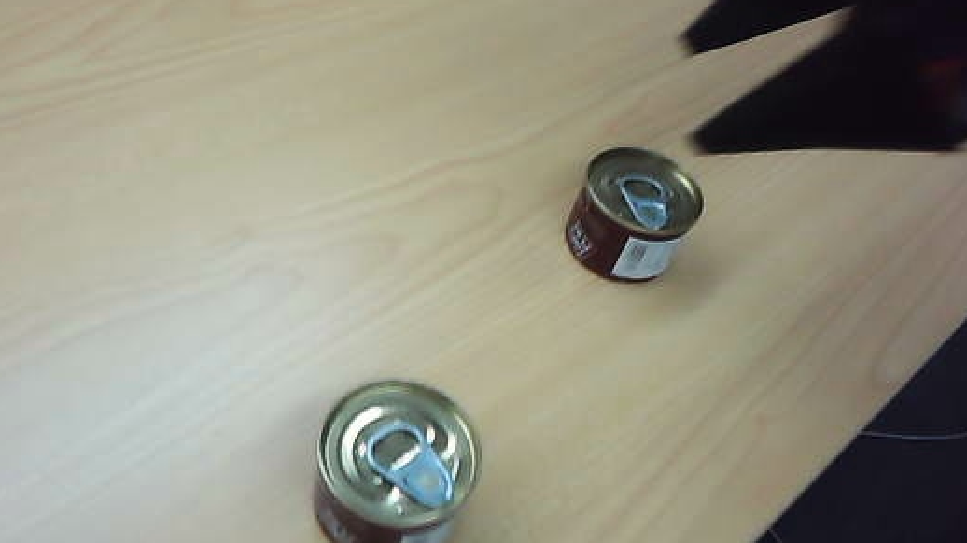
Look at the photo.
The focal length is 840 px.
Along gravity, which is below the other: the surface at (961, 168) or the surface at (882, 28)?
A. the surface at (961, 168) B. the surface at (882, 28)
A
